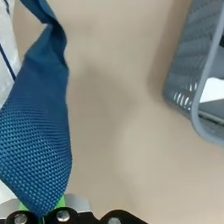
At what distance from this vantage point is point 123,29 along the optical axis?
0.333m

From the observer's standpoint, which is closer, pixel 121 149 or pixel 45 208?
pixel 45 208

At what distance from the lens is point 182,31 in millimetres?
325

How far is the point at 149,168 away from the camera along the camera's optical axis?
356 millimetres

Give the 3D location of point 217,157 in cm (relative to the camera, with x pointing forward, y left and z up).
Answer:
(35.4, -12.7, -5.4)

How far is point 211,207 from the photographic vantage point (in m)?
0.363

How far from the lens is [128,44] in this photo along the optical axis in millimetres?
335

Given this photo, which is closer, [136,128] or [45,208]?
[45,208]

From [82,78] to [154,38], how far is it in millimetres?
92

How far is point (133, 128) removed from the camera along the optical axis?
349 mm

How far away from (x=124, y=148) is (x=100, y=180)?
0.048 meters

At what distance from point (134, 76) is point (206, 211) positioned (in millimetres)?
190

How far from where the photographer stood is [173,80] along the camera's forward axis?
30.0 cm

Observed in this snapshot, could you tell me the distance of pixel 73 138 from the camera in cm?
35.1

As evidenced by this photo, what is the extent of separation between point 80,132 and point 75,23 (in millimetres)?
123

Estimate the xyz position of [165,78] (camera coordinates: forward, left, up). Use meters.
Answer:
(0.340, -0.061, 0.038)

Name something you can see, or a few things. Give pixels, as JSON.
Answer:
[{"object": "navy strap handle", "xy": [26, 129]}]
